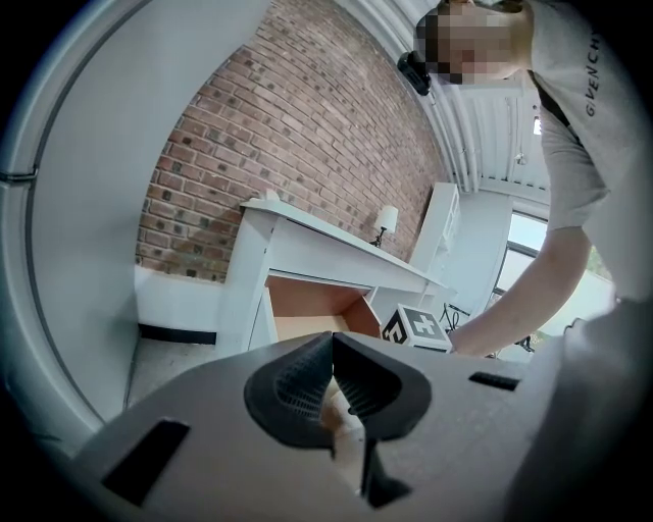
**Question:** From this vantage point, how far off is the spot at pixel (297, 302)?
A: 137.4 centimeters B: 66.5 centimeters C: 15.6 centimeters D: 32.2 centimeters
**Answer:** D: 32.2 centimeters

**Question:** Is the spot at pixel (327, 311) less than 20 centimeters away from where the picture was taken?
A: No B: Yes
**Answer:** A: No

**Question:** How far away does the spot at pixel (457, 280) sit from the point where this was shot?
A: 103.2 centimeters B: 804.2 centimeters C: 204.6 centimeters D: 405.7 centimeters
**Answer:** C: 204.6 centimeters

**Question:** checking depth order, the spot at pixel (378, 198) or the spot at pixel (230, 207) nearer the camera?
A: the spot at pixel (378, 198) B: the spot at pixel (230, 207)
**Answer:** B: the spot at pixel (230, 207)

